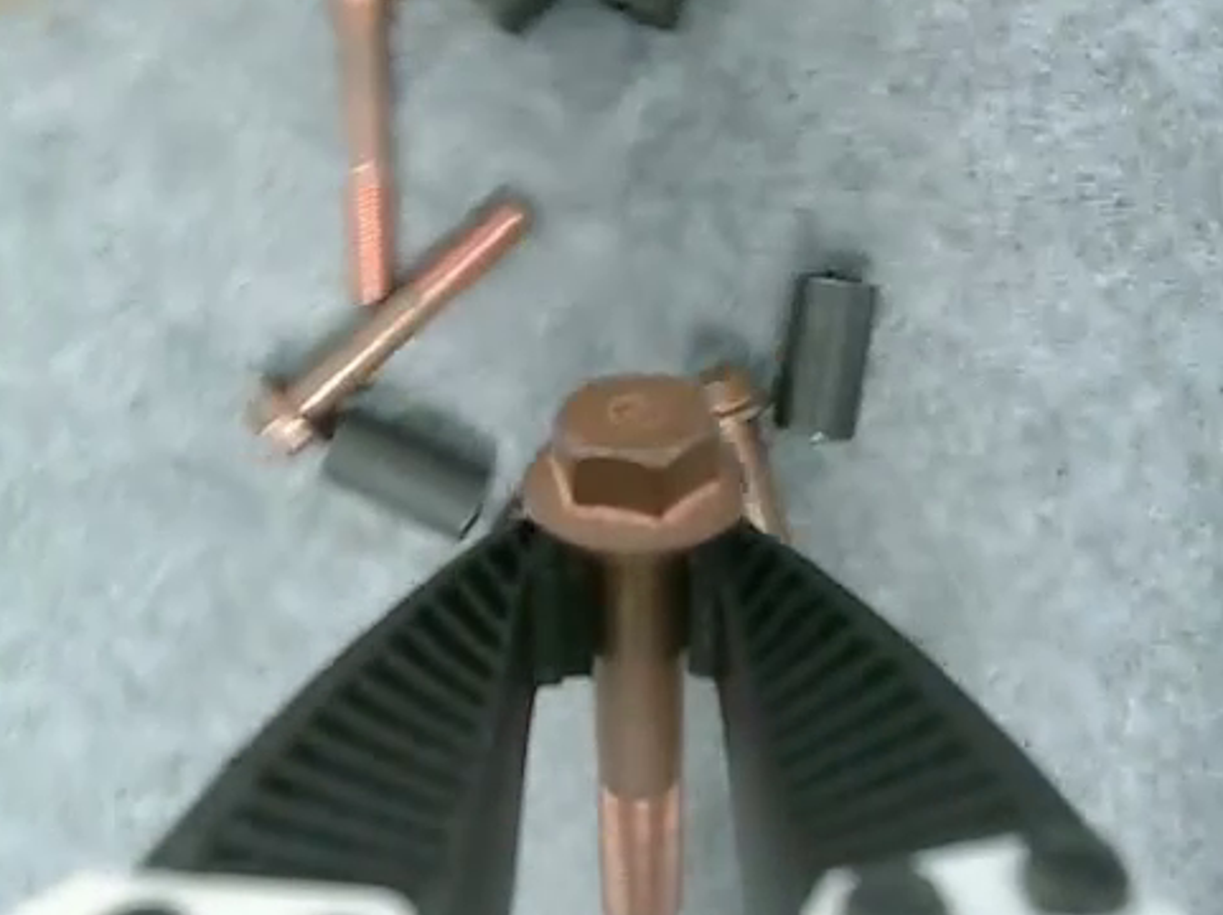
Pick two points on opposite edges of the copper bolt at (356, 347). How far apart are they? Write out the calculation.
Real span ≈ 7.3 cm
Edge pixels: (263, 436), (510, 201)
Span in pixels = √((510 - 263)² + (436 - 201)²) = 341 px
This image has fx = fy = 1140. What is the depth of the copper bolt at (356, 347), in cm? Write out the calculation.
Depth = focal length × real span / span in pixels = 1140 × 7.3 / 341 = 24.4 cm
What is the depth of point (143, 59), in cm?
25.4
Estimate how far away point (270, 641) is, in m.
0.267
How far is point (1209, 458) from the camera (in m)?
0.255
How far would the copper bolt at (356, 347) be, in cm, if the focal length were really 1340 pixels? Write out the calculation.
Depth = focal length × real span / span in pixels = 1340 × 7.3 / 341 = 28.7 cm
